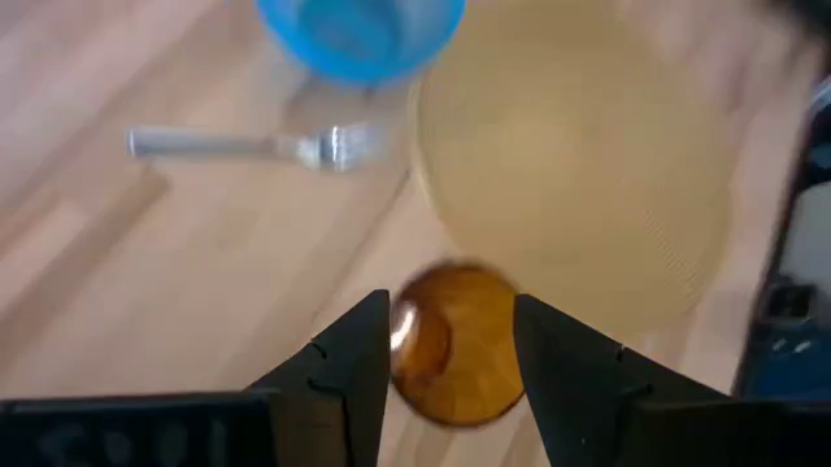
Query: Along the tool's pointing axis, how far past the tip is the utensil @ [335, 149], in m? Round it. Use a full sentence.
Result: To be level with the utensil @ [335, 149], the gripper must still advance 0.24 m.
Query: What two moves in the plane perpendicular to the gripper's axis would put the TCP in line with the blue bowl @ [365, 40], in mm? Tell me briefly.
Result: It's 57 mm to the left and 91 mm up.
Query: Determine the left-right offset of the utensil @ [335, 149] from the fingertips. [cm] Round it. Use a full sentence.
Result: The lateral shift required before the jaws line up with the utensil @ [335, 149] is 8 cm to the left.
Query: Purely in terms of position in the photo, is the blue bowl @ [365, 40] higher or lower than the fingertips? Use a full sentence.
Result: In the photo, the blue bowl @ [365, 40] appears higher than the fingertips.
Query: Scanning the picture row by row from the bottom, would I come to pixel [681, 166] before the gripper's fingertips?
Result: No.
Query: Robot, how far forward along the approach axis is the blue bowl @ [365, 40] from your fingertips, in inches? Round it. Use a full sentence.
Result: Along the gripper's pointing direction, the blue bowl @ [365, 40] lies ahead of the fingertips by 12 in.
